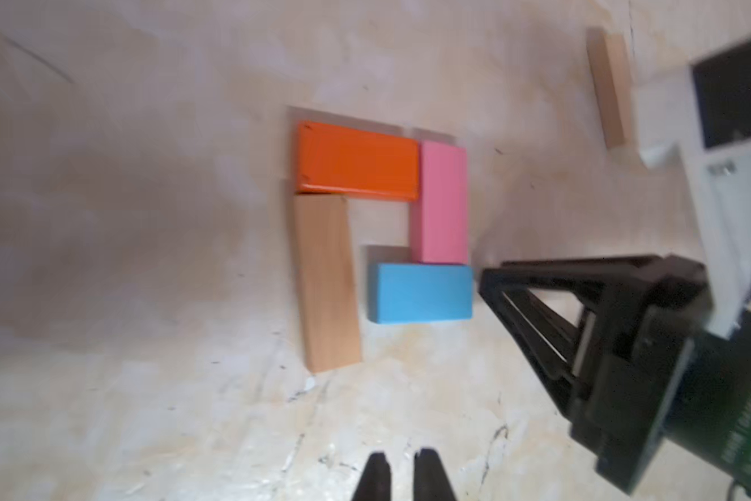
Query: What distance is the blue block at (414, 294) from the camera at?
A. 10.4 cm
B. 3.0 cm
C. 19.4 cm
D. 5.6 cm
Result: C. 19.4 cm
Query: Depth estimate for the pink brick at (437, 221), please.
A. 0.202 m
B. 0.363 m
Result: A. 0.202 m
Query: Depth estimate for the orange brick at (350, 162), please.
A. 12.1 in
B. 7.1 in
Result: B. 7.1 in
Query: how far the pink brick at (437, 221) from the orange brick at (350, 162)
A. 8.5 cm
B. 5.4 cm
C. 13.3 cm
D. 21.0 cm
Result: B. 5.4 cm
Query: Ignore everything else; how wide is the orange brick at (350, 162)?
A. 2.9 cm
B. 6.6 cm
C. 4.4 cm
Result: A. 2.9 cm
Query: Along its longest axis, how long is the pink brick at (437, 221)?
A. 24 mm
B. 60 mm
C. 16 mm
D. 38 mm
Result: B. 60 mm
